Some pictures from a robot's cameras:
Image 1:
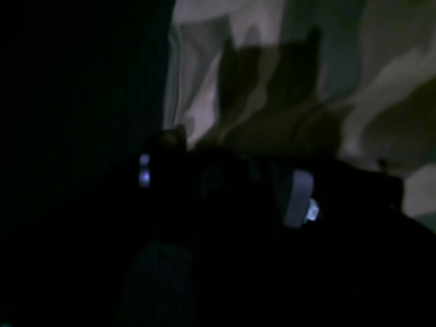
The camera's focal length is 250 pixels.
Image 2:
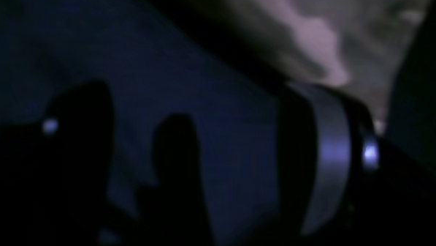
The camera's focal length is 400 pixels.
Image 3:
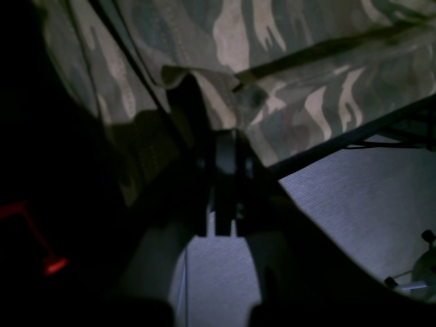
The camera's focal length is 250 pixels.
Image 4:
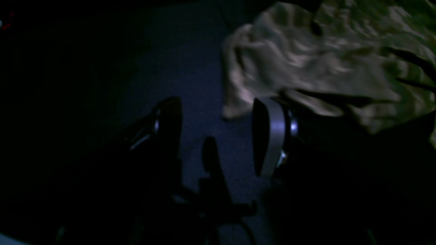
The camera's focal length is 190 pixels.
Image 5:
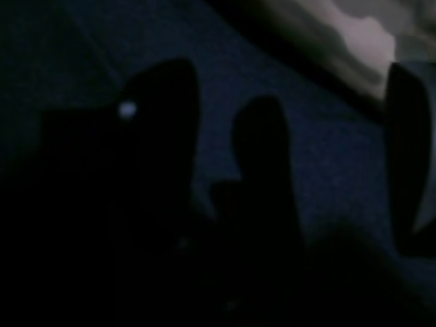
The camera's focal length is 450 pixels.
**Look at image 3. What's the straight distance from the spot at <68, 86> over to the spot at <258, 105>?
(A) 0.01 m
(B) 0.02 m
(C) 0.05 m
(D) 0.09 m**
D

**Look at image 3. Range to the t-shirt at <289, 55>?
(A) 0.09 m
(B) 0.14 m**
B

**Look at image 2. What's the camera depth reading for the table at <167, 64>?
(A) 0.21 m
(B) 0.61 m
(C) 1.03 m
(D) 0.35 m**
A

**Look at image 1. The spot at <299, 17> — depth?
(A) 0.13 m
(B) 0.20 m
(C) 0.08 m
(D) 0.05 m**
C

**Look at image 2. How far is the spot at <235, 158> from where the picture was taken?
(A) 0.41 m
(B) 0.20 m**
B

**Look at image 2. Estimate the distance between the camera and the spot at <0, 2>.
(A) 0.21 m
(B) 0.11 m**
A

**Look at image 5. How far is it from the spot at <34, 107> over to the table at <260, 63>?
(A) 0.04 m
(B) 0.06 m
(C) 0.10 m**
C

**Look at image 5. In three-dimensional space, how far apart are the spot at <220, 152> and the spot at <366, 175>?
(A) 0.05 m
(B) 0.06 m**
B

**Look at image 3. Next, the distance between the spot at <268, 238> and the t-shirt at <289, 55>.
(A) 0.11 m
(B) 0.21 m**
A

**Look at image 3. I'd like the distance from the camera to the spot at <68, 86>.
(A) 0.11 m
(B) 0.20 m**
A

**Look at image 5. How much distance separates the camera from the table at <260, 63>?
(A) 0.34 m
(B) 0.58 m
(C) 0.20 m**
C

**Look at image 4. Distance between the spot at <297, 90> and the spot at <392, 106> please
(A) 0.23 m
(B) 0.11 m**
B

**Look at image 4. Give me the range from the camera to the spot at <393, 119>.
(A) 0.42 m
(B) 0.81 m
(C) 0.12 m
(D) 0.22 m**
D

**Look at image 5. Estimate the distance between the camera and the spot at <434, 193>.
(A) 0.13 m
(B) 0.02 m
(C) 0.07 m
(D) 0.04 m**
C

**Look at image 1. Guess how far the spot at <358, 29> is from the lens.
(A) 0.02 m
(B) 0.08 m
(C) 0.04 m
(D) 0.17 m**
B

